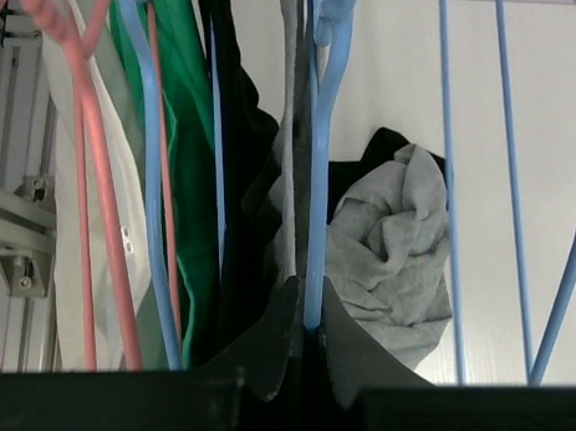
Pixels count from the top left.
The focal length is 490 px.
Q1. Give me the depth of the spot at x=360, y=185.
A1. Approximately 18.5 in.

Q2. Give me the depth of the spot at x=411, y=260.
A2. Approximately 18.0 in.

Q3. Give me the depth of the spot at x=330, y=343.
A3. Approximately 3.6 in.

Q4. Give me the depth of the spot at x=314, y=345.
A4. Approximately 3.8 in.

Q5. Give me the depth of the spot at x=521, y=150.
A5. Approximately 22.1 in.

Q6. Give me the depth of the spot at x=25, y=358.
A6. Approximately 18.1 in.

